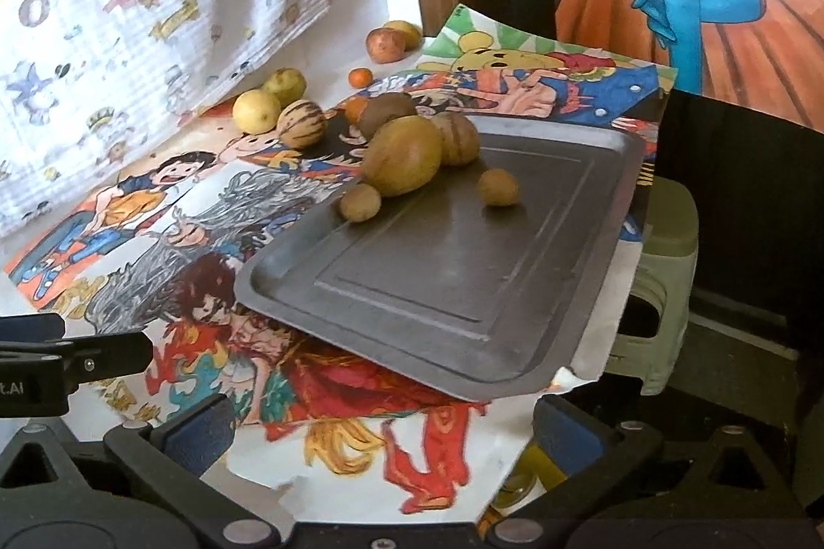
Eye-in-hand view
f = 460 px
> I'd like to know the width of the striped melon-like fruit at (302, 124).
To grasp the striped melon-like fruit at (302, 124), the gripper must open about 0.053m.
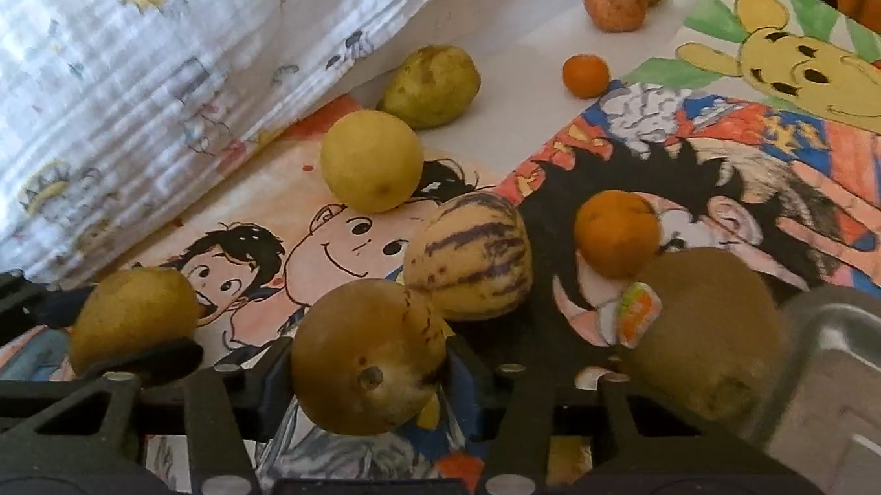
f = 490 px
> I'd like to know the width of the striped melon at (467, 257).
To grasp the striped melon at (467, 257), the gripper must open about 0.049m.
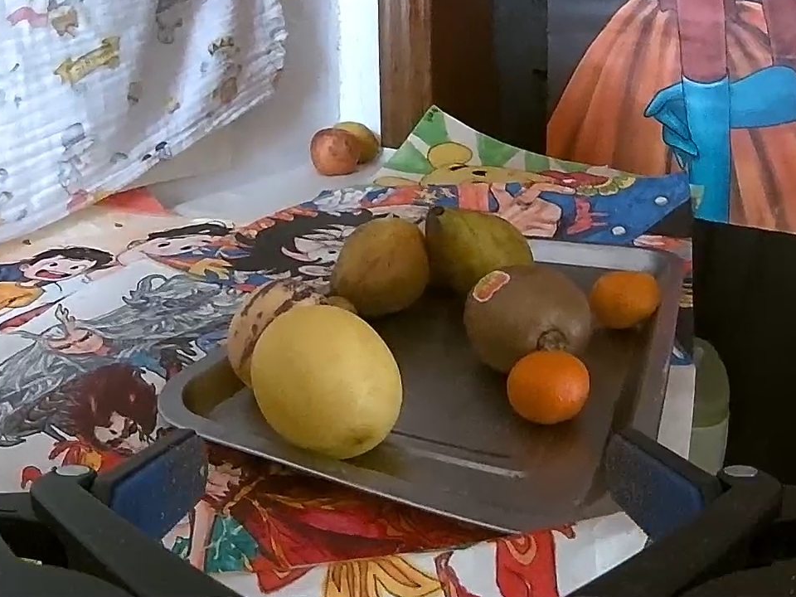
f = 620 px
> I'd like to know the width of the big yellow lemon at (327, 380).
To grasp the big yellow lemon at (327, 380), the gripper must open about 0.060m.
